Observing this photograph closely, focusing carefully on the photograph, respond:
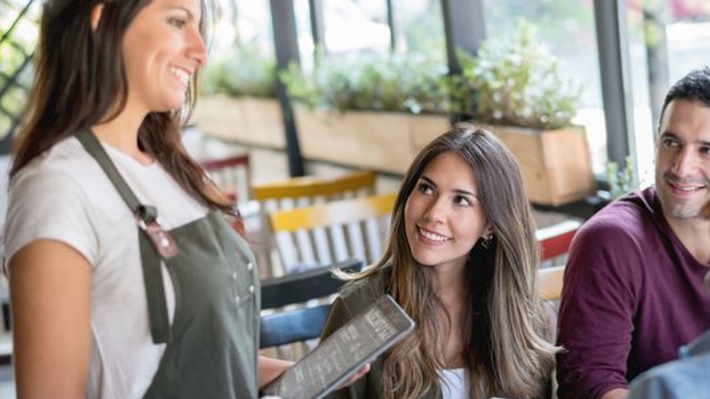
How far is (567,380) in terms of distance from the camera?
73.5 inches

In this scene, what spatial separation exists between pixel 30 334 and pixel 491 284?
90 centimetres

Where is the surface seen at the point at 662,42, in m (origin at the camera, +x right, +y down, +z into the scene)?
(0.85, -0.43, 3.21)

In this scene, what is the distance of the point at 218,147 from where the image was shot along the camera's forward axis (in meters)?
7.09

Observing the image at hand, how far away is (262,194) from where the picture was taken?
391cm

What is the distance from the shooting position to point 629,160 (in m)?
2.98

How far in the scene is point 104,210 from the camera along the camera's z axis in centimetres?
123

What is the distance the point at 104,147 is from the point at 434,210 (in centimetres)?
71

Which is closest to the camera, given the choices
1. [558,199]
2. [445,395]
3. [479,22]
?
[445,395]

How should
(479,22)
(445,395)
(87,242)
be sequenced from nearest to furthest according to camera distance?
(87,242) → (445,395) → (479,22)

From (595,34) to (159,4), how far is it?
2.26 meters

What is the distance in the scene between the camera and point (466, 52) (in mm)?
3949

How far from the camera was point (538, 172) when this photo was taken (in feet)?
10.7

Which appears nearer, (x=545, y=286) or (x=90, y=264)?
(x=90, y=264)

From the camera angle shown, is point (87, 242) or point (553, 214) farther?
point (553, 214)

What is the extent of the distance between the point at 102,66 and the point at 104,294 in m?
0.24

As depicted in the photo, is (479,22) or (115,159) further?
(479,22)

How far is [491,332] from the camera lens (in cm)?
184

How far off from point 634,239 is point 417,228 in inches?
14.0

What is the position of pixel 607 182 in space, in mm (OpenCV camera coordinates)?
(699, -48, 3218)

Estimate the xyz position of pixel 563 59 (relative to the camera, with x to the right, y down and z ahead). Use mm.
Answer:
(655, -439, 3655)

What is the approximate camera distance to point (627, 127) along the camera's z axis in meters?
3.30

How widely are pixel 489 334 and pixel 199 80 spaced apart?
0.64m
